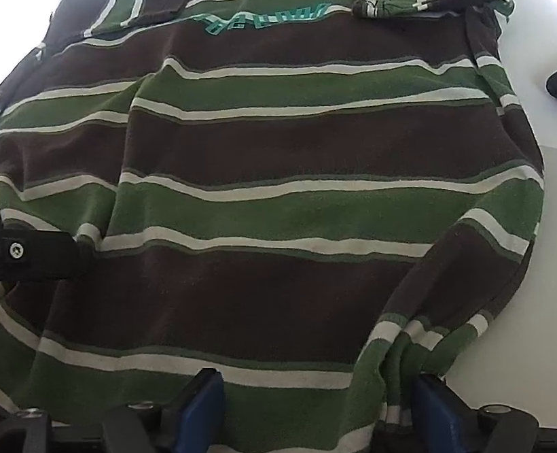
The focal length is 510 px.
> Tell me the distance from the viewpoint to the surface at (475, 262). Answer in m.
about 0.157m
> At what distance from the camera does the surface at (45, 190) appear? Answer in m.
about 0.234m
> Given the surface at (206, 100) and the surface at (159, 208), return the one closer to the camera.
the surface at (159, 208)
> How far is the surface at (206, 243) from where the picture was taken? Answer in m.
about 0.193m
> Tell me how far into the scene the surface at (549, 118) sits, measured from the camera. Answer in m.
about 0.216m
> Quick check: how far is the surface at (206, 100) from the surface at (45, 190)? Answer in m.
about 0.092m
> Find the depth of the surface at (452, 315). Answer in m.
about 0.153m
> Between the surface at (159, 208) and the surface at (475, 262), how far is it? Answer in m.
about 0.127m
